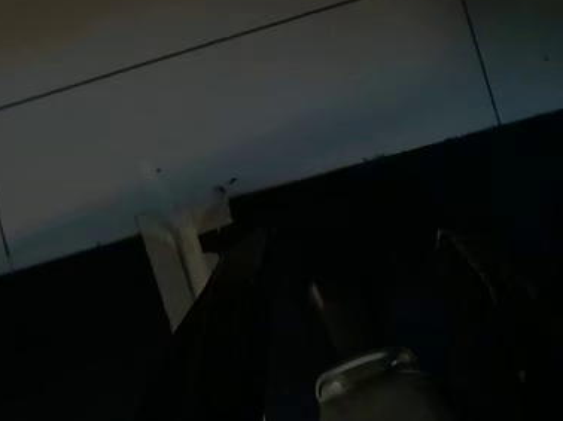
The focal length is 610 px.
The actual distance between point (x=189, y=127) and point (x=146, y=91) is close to 6cm.
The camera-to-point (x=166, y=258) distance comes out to 63cm.
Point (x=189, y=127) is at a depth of 64cm.
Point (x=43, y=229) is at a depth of 65cm.
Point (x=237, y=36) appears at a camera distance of 64cm.
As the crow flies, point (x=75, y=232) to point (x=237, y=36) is 27cm.
